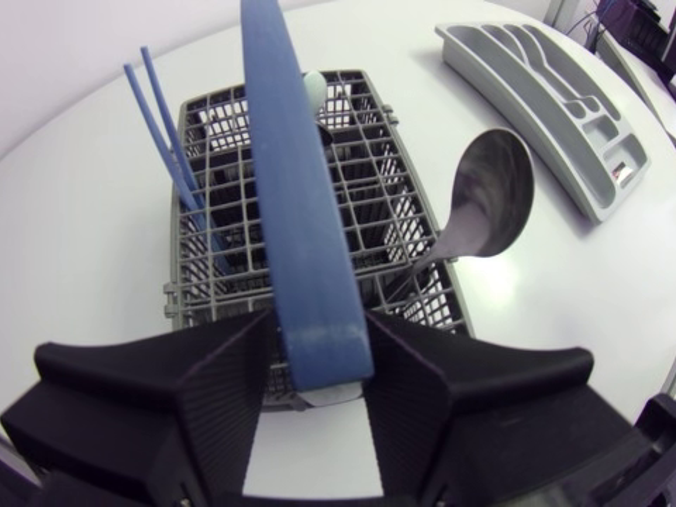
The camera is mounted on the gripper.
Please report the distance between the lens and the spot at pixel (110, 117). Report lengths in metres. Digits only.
0.363

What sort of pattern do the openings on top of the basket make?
A grid of squarish holes

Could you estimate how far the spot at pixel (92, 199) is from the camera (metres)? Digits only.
0.307

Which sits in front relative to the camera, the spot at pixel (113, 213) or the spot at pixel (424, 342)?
spot at pixel (424, 342)

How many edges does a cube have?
A cube has twelve edges.

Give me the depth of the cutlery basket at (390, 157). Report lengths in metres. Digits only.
0.188

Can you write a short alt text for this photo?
A gripper holds a blue object above a grey basket of utensils on a white table.

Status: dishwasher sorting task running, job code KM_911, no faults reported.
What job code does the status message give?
The job code is KM_911.

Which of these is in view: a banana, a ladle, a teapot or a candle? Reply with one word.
Ladle

